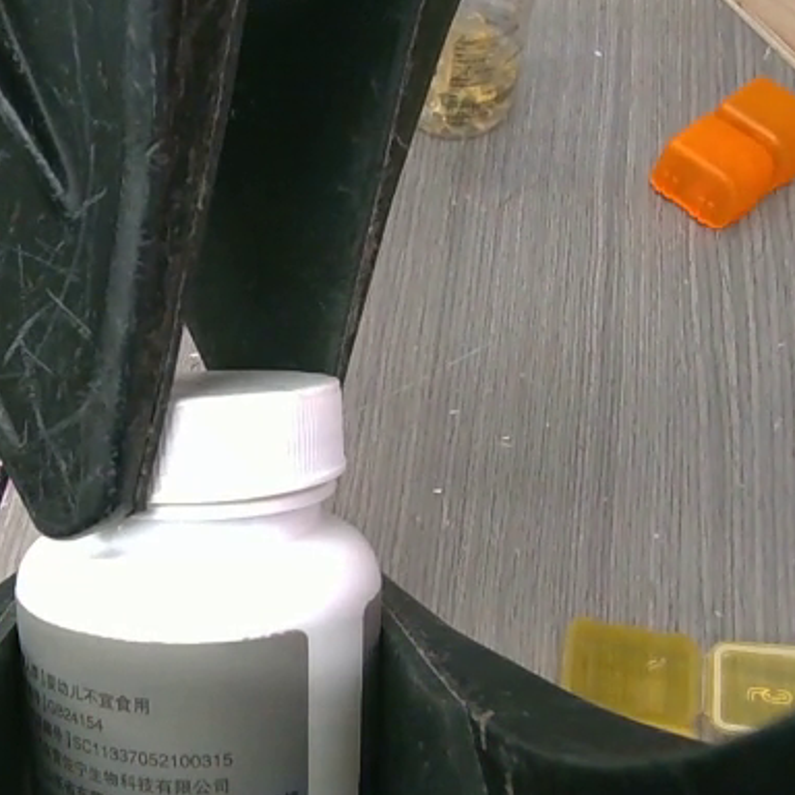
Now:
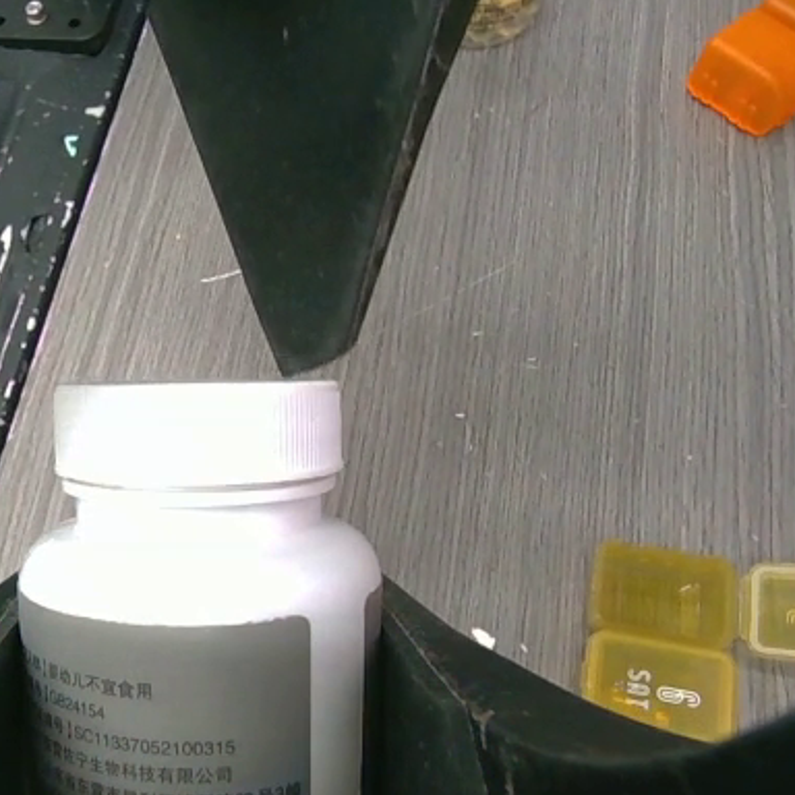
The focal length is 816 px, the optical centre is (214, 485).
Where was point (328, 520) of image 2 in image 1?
moved
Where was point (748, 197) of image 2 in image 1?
[708, 287]
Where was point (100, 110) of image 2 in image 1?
hidden
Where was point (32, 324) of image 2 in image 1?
hidden
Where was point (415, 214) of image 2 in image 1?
[395, 295]
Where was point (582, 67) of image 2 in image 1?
[553, 159]
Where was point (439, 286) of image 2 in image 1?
[418, 365]
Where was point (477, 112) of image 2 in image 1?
[454, 200]
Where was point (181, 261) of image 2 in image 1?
hidden
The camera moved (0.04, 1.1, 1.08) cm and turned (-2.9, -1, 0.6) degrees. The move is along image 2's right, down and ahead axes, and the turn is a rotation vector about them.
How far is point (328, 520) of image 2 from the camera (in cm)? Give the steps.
In image 1: it moved, so can't triangulate
Depth ~ 10.6 cm
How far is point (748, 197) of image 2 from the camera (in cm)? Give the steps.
In image 1: (708, 287)
Lens distortion: too large to triangulate
Depth ~ 30.7 cm
